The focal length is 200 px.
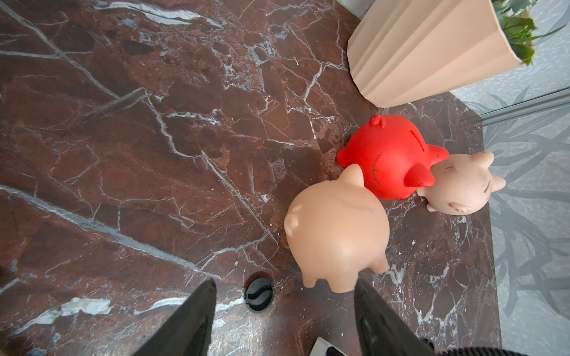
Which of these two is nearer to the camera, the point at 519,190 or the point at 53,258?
the point at 53,258

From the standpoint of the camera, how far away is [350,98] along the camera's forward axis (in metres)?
0.357

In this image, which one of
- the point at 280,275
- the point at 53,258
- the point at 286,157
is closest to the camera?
the point at 53,258

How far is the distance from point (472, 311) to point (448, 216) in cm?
22.4

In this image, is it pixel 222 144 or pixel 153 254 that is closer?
pixel 153 254

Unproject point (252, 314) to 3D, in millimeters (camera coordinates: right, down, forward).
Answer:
(-36, 149, 231)

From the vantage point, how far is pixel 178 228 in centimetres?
20.5

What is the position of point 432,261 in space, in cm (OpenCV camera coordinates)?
(31.7, 16.7, 42.3)

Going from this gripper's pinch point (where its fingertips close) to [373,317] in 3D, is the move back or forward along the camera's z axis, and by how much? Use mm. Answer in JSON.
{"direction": "back", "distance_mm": 22}

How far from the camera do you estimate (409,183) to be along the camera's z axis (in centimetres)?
25.5

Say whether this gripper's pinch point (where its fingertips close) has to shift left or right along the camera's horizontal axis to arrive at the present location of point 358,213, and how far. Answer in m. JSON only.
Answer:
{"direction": "right", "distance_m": 0.073}

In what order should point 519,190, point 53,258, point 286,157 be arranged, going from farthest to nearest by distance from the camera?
point 519,190 > point 286,157 > point 53,258

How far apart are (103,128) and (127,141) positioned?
2.0cm

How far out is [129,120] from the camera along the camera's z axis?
196 mm

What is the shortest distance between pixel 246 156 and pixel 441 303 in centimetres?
49.8

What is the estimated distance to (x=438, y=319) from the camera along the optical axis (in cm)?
40.8

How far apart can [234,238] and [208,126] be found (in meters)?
0.126

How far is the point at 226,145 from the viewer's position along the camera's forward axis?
24.0 centimetres

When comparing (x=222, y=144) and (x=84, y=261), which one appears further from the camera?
(x=222, y=144)

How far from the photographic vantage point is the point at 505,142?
0.661 meters

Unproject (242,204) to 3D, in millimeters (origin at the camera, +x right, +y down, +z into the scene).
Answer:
(-49, 31, 240)

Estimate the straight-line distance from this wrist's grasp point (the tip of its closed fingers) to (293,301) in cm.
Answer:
19.1

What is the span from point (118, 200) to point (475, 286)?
2.471ft

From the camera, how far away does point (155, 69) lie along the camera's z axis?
8.35 inches

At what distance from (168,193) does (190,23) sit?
190 millimetres

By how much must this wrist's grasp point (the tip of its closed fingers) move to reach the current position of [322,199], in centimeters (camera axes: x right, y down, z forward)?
(4.0, -2.9, 10.8)

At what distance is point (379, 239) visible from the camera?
7.90 inches
